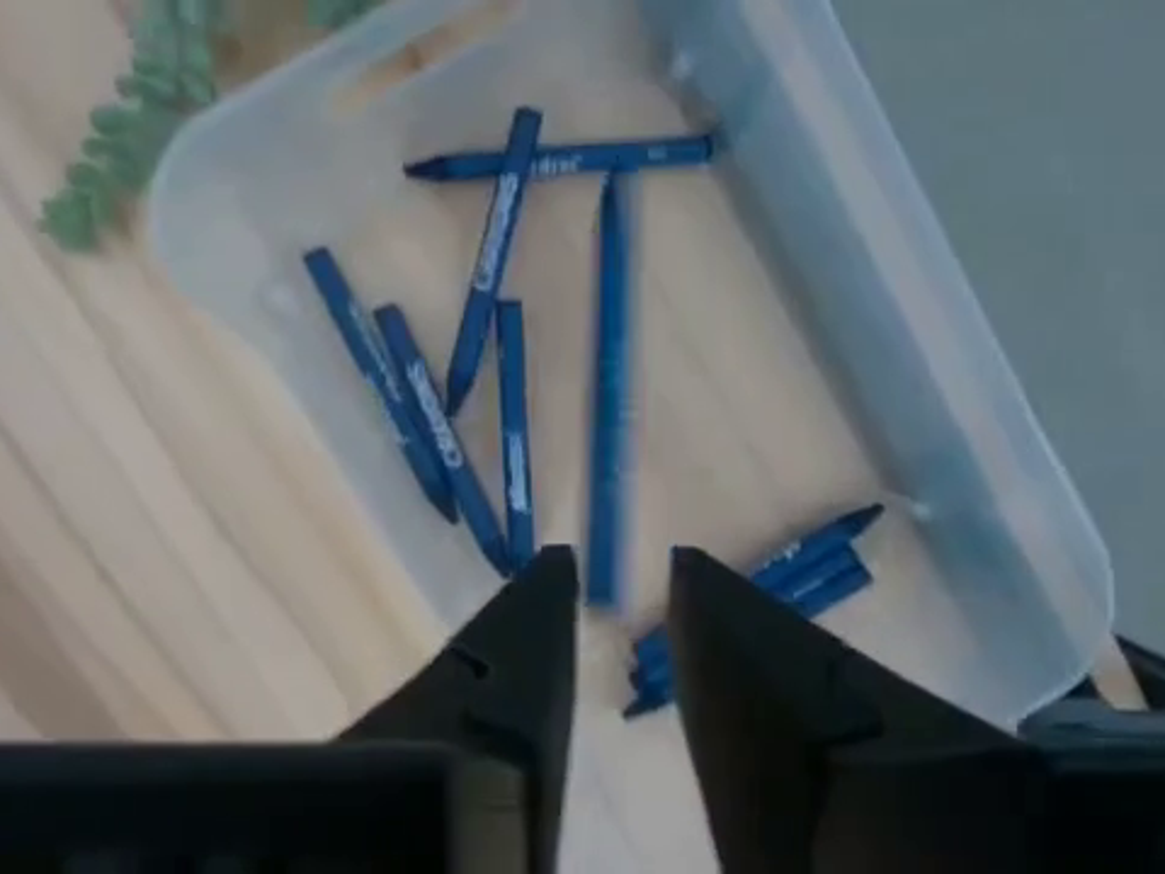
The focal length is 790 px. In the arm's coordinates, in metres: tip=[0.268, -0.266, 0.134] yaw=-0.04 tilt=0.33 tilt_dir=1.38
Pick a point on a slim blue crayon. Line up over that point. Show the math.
Slim blue crayon: pixel (612, 341)
Where the gripper would land: (567, 485)
Gap right in the image ~ 0.013 m
Gap up in the image ~ 0.045 m
Image right, in the arm's axes = (cos(yaw), sin(yaw)) = (cos(-0.04), sin(-0.04)) = (0.999, -0.040)
Image up, in the arm's axes = (-sin(yaw), cos(yaw)) = (0.040, 0.999)
Move = gap right * image right + gap up * image up = 0.013 * (0.999, -0.040) + 0.045 * (0.040, 0.999) = (0.015, 0.044) m
Target = tip + move = (0.268, -0.266) + (0.015, 0.044) = (0.283, -0.222) m
Length of the move = sqrt(0.015**2 + 0.044**2) = 0.046 m
Lined up already (within 0.02 m)? 0.046 >= 0.02, so no
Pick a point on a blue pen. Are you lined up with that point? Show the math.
Blue pen: pixel (525, 120)
Where the gripper would land: (567, 485)
Gap right in the image ~ -0.013 m
Gap up in the image ~ 0.106 m
Image right, in the arm's axes = (cos(yaw), sin(yaw)) = (cos(-0.04), sin(-0.04)) = (0.999, -0.040)
Image up, in the arm's axes = (-sin(yaw), cos(yaw)) = (0.040, 0.999)
Move = gap right * image right + gap up * image up = -0.013 * (0.999, -0.040) + 0.106 * (0.040, 0.999) = (-0.009, 0.106) m
Target = tip + move = (0.268, -0.266) + (-0.009, 0.106) = (0.259, -0.160) m
Length of the move = sqrt((-0.009)**2 + 0.106**2) = 0.106 m
Lined up (within 0.02 m)? 0.106 >= 0.02, so no
